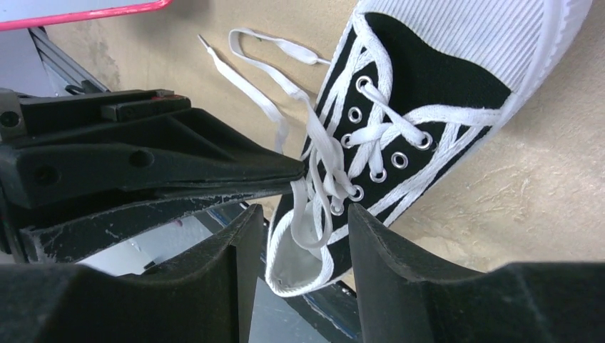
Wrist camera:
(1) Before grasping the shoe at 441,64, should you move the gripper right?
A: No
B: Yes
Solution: B
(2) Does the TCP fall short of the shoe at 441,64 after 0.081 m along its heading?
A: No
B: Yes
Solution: A
